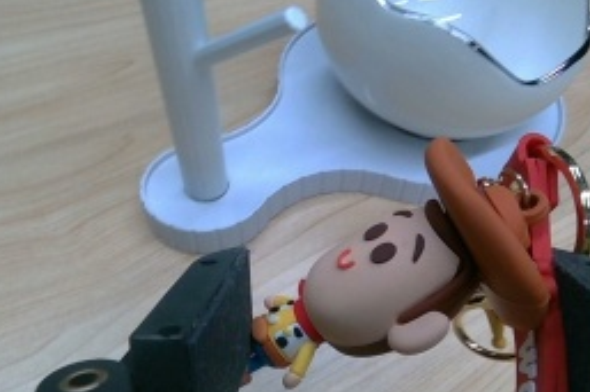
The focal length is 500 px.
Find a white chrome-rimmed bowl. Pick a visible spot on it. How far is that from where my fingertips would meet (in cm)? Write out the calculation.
Where the fingertips would meet: at (387, 287), depth: about 11.4 cm
White chrome-rimmed bowl: at (457, 53), depth: about 19.3 cm
Forward = object depth - fingertip depth = 19.3 - 11.4 = 7.9 cm
Right of the fingertips: about 3.4 cm
Down from the fingertips: about -8.6 cm
Total distance = sqrt(forward^2 + right^2 + down^2) = sqrt(7.9^2 + 3.4^2 + (-8.6)^2) = 12.2 cm
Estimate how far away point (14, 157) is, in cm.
24.4
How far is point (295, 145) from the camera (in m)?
0.251
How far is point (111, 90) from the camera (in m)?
0.279
